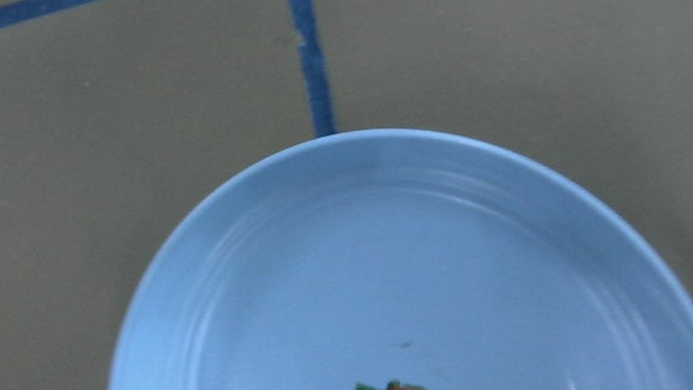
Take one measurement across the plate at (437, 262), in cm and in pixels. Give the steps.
True size ≈ 17.6 cm
Opposite edges: (145, 274), (672, 274)
Size in pixels = 672 − 145 = 527 px
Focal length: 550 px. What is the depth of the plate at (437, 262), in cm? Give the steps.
Depth = focal length × true size ÷ size in pixels = 550 × 17.6 ÷ 527 = 18.4 cm
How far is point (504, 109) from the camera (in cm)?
20.5
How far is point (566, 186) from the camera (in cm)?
18.2
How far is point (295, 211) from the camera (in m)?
0.207
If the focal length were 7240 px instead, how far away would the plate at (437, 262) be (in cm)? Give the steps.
Depth = focal length × true size ÷ size in pixels = 7240 × 17.6 ÷ 527 = 241.8 cm
